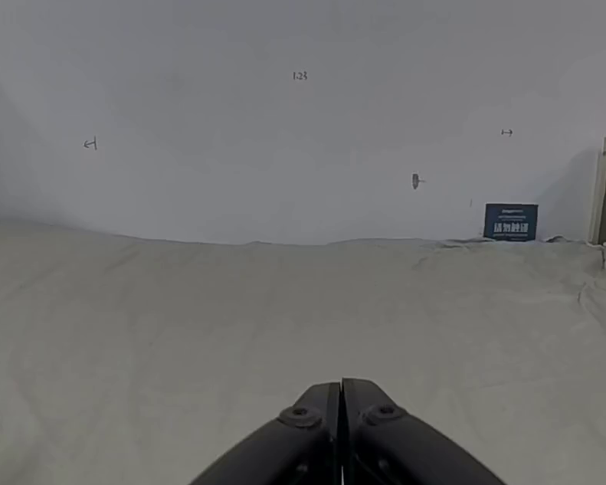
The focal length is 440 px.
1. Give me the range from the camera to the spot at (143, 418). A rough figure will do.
Around 19 inches.
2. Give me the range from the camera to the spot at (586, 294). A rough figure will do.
Around 29 inches.
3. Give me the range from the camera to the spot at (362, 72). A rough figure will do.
Around 44 inches.
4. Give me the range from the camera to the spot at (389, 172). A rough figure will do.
Around 47 inches.
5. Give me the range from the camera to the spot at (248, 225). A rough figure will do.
Around 50 inches.
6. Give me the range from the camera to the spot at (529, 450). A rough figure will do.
Around 16 inches.
